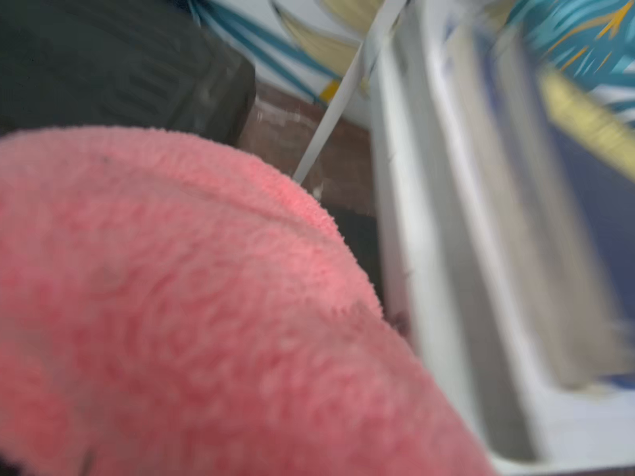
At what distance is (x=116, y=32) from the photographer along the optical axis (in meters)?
0.202

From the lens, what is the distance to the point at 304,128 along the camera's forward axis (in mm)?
363

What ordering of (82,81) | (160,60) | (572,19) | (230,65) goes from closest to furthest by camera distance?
(82,81)
(160,60)
(230,65)
(572,19)

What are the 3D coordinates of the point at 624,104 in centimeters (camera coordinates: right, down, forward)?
(49.0, -19.9, 42.0)

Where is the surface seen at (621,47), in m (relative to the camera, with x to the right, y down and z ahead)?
(0.407, -0.240, 0.353)

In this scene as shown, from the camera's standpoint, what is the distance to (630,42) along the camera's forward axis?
1.143ft

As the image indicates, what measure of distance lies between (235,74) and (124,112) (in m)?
0.100

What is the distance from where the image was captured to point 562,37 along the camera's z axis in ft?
1.130

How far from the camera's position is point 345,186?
34.8 centimetres

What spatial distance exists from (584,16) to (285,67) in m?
0.380

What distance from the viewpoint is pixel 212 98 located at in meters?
0.212

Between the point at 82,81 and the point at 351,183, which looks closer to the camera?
the point at 82,81

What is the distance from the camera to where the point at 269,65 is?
14.65 inches

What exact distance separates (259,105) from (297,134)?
0.059 metres

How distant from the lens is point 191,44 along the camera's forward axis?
228mm

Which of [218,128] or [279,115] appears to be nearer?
[218,128]

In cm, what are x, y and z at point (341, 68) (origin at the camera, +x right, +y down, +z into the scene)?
(3.4, -22.5, 37.7)

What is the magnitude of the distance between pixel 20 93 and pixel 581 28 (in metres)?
0.567

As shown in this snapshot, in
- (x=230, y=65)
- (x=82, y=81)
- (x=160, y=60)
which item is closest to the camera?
(x=82, y=81)

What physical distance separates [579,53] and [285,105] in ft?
1.333

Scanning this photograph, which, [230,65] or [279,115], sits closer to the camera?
[230,65]

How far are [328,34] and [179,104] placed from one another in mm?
241

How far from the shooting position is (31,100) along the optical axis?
156 mm
